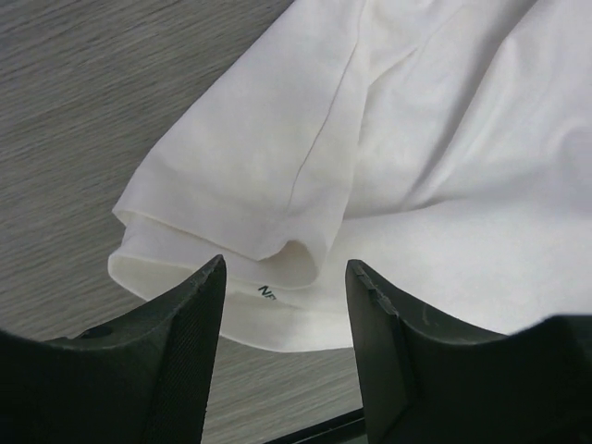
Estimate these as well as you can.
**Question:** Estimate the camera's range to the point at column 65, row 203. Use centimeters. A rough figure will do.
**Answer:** 20

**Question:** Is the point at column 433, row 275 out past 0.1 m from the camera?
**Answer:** Yes.

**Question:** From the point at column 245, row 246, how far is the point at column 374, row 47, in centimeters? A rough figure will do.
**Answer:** 12

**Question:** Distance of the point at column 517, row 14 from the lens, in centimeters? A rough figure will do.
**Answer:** 19

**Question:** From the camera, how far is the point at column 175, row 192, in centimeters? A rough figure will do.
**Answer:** 19

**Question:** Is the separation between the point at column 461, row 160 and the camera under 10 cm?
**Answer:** No.

